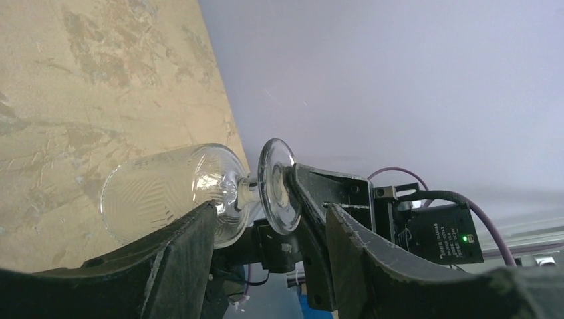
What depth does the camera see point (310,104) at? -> 71.9 cm from the camera.
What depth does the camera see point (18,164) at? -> 22.6 cm from the camera.
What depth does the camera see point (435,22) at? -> 63.6 cm from the camera.
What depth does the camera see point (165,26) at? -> 48.8 cm from the camera.
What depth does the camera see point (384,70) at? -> 67.6 cm from the camera.
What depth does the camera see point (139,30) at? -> 41.4 cm from the camera.
